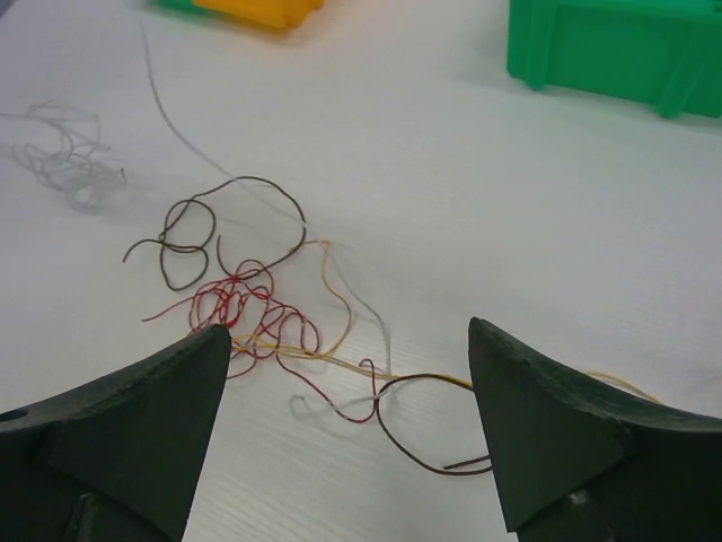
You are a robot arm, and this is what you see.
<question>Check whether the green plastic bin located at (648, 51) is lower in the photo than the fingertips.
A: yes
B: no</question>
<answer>B</answer>
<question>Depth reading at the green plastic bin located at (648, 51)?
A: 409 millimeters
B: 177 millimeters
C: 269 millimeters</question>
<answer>C</answer>
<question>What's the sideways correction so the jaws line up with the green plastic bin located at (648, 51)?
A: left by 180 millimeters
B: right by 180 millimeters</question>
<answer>B</answer>
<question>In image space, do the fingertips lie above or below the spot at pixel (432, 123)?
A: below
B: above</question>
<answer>A</answer>
